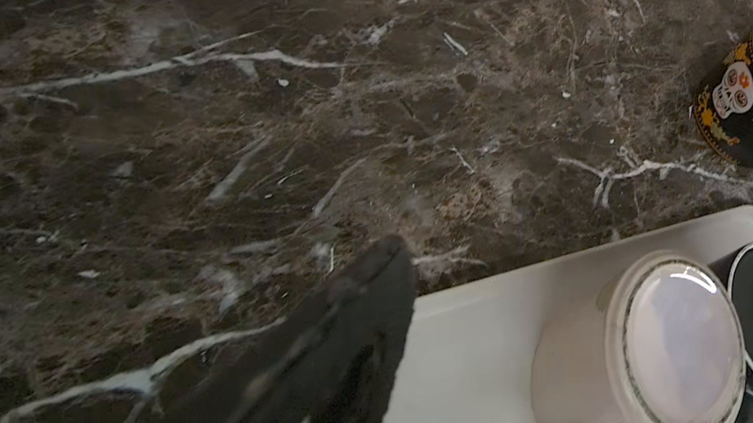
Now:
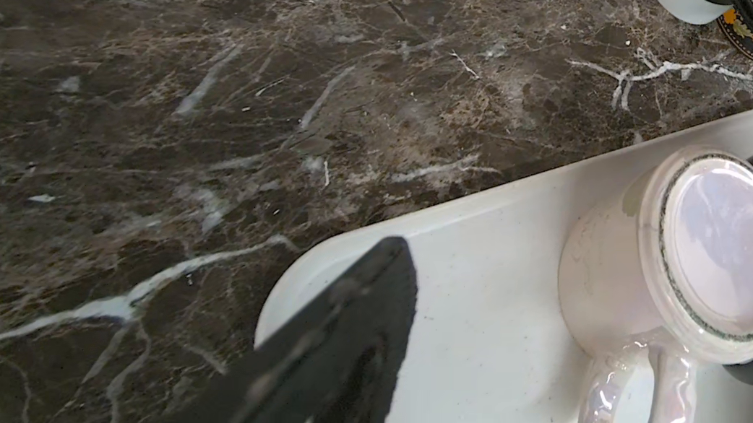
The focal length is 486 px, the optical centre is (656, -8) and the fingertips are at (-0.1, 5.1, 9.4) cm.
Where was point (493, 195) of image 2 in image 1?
[478, 287]
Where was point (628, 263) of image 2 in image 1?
[594, 359]
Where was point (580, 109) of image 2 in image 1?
[564, 205]
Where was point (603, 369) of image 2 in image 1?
out of view
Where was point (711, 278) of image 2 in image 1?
[666, 380]
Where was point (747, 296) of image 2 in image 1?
[698, 397]
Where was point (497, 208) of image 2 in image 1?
[480, 300]
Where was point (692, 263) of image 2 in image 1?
[650, 364]
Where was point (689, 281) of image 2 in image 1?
[647, 380]
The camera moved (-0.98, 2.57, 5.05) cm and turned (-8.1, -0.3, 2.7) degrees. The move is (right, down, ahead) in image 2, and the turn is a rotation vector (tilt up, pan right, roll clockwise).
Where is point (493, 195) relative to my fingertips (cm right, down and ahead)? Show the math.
Match in image 1: (478, 287)
Lens distortion: small, but non-square pixels can throw off triangulation
Estimated depth ≈ 28.2 cm
Right of the camera ≈ -9.5 cm
Down from the camera ≈ 11.0 cm
Offset = (right, down, depth) - fingertips = (-9.5, 11.0, 28.2) - (-0.1, 5.1, 9.4) = (-9.4, 5.9, 18.8) cm
Between the fingers? no
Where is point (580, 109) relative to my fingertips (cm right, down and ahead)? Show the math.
Match in image 1: (564, 205)
Lens distortion: small, but non-square pixels can throw off triangulation
Estimated depth ≈ 34.9 cm
Right of the camera ≈ -5.4 cm
Down from the camera ≈ 7.8 cm
Offset = (right, down, depth) - fingertips = (-5.4, 7.8, 34.9) - (-0.1, 5.1, 9.4) = (-5.3, 2.7, 25.5) cm
Between the fingers? no
